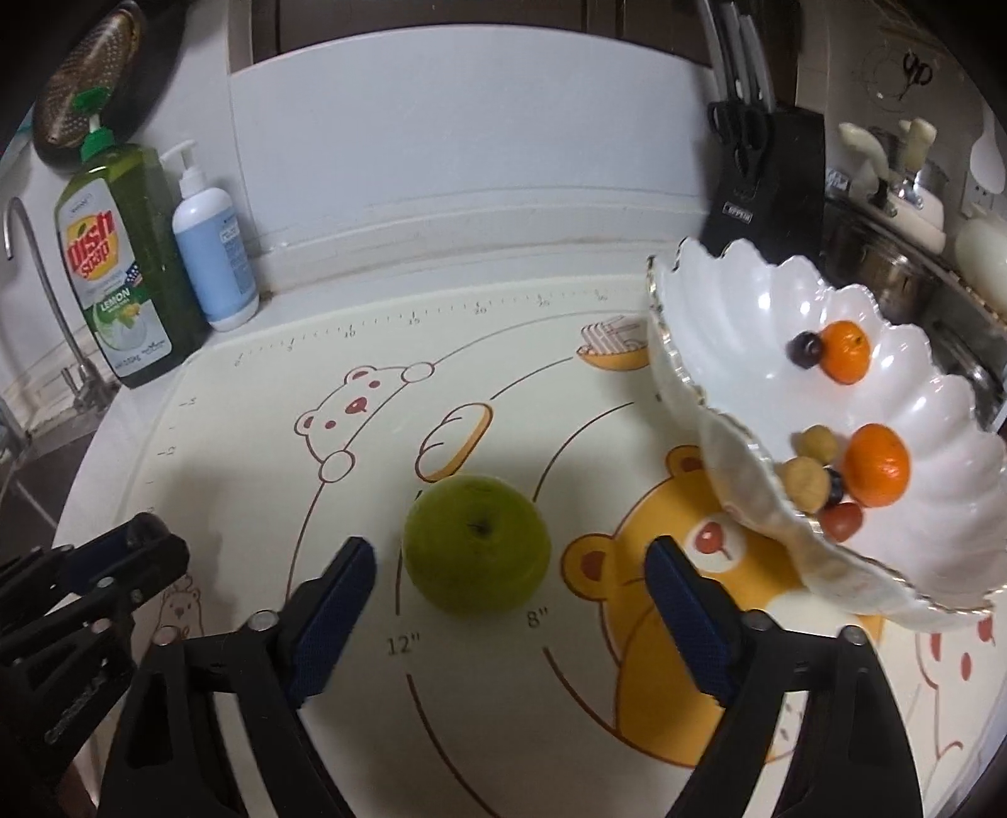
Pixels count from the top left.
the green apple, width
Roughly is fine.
45 millimetres
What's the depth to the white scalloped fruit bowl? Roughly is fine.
228 millimetres
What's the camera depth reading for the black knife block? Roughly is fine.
290 millimetres
